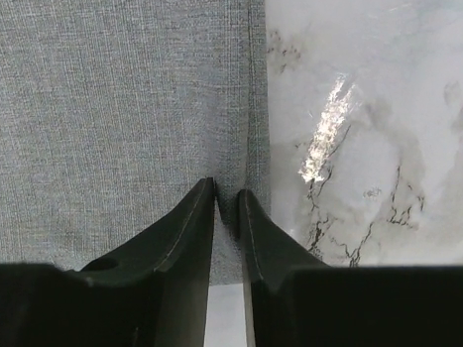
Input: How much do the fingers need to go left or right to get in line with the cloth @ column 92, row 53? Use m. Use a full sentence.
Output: The left-right offset of the cloth with respect to the end effector is 0.050 m to the left.
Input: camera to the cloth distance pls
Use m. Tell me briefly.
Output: The camera is separated from the cloth by 0.147 m.
